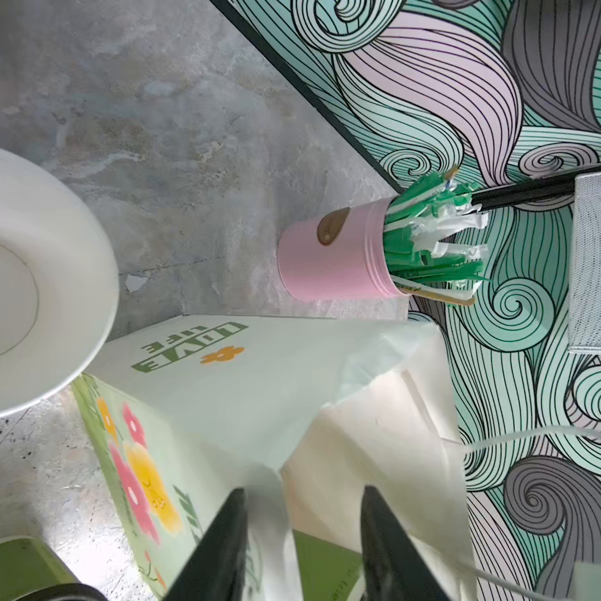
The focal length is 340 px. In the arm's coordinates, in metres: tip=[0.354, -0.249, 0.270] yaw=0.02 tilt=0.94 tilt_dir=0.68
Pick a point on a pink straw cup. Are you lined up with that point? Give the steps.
Pink straw cup: pixel (330, 249)
Spot straight below the gripper: (171, 444)
Error right in the image ≈ 0.233 m
Error up in the image ≈ 0.131 m
Image right, in the arm's axes = (cos(yaw), sin(yaw)) = (cos(0.02), sin(0.02)) = (1.000, 0.020)
Image up, in the arm's axes = (-sin(yaw), cos(yaw)) = (-0.020, 1.000)
Move = error right × image right + error up × image up = 0.233 × (1.000, 0.020) + 0.131 × (-0.020, 1.000) = (0.230, 0.136) m
New position = tip + move = (0.354, -0.249) + (0.230, 0.136) = (0.584, -0.113) m
Length of the move = √(0.230² + 0.136²) = 0.267 m
Lined up (within 0.02 m)? 0.267 ≥ 0.02, so no
